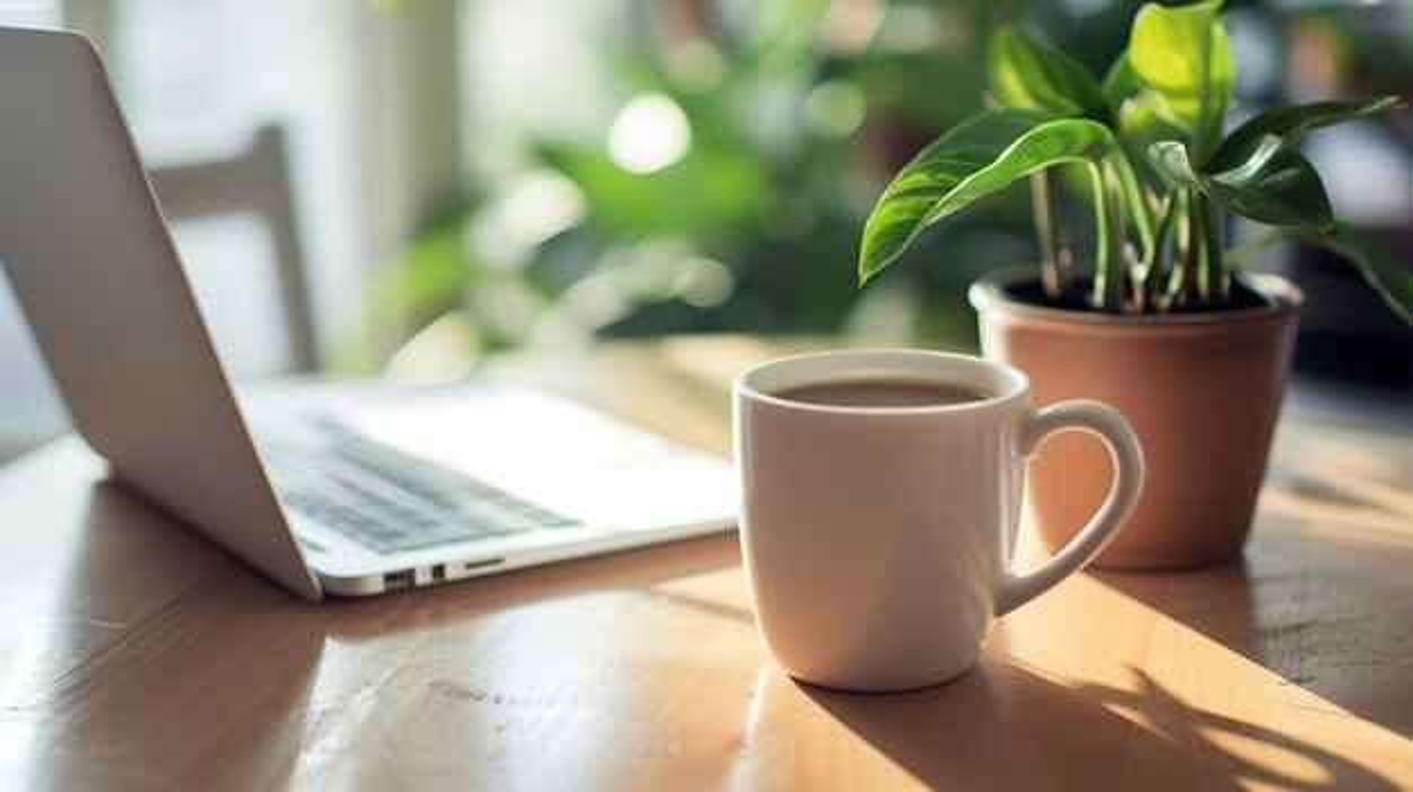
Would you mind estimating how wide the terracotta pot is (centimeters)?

12.0 centimetres

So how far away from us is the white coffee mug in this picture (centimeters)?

75.4 centimetres

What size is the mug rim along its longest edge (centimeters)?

9.2 centimetres

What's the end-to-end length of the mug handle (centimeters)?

7.4 centimetres

